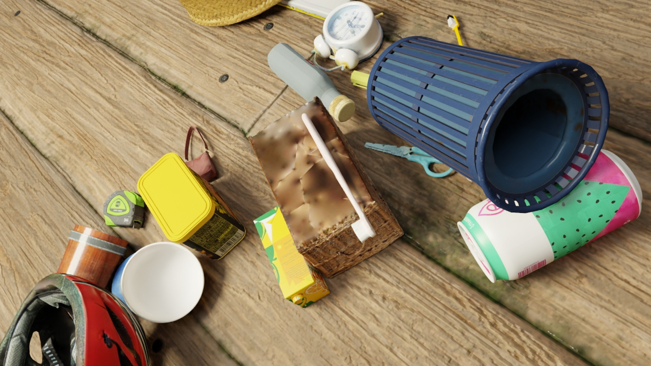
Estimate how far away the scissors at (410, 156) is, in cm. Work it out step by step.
Edges: (368, 142), (446, 176)
Actual span across the line of sight ≈ 11.4 cm
Span in pixels = √((446 − 368)² + (176 − 142)²) = 85 px
Focal length ≈ 470 px
Distance from the camera = focal length × actual span / span in pixels = 470 × 11.4 / 85 = 63.0 cm
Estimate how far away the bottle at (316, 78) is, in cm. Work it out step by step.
Edges: (271, 49), (350, 116)
Actual span across the line of sight ≈ 15.5 cm
Span in pixels = √((350 − 271)² + (116 − 49)²) = 104 px
Distance from the camera = focal length × actual span / span in pixels = 470 × 15.5 / 104 = 70.0 cm
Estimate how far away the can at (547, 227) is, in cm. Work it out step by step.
Edges: (470, 253), (632, 172)
Actual span across the line of sight ≈ 19.2 cm
Span in pixels = √((632 − 470)² + (253 − 172)²) = 181 px
Distance from the camera = focal length × actual span / span in pixels = 470 × 19.2 / 181 = 49.9 cm
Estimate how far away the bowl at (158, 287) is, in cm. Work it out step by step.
Edges: (113, 282), (204, 282)
Actual span across the line of sight ≈ 12.4 cm
Span in pixels = 204 − 113 = 91 px
Distance from the camera = focal length × actual span / span in pixels = 470 × 12.4 / 91 = 64.0 cm
